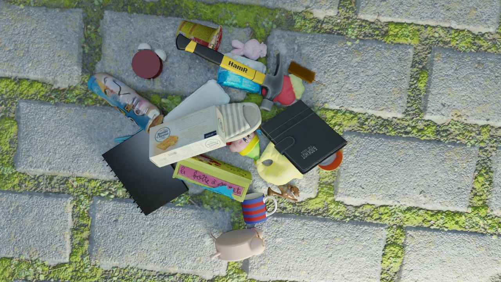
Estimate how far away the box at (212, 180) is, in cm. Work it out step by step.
Edges: (177, 162), (247, 188)
Physical size ≈ 22.5 cm
Apparent size = √((247 - 177)² + (188 - 162)²) = 75 px
Focal length ≈ 360 px
Distance from the camera = focal length · physical size / apparent size = 360 · 22.5 / 75 = 108.0 cm
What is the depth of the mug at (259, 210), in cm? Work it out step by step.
Edges: (241, 205), (277, 205)
Physical size ≈ 11.1 cm
Apparent size = 277 - 241 = 36 px
Distance from the camera = focal length · physical size / apparent size = 360 · 11.1 / 36 = 111.0 cm
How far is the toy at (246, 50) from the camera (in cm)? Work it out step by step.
Edges: (231, 42), (266, 53)
Physical size ≈ 11.1 cm
Apparent size = √((266 - 231)² + (53 - 42)²) = 37 px
Distance from the camera = focal length · physical size / apparent size = 360 · 11.1 / 37 = 108.0 cm
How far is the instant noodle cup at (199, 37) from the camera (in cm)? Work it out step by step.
Edges: (175, 34), (220, 41)
Physical size ≈ 13.3 cm
Apparent size = √((220 - 175)² + (41 - 34)²) = 46 px
Distance from the camera = focal length · physical size / apparent size = 360 · 13.3 / 46 = 104.1 cm
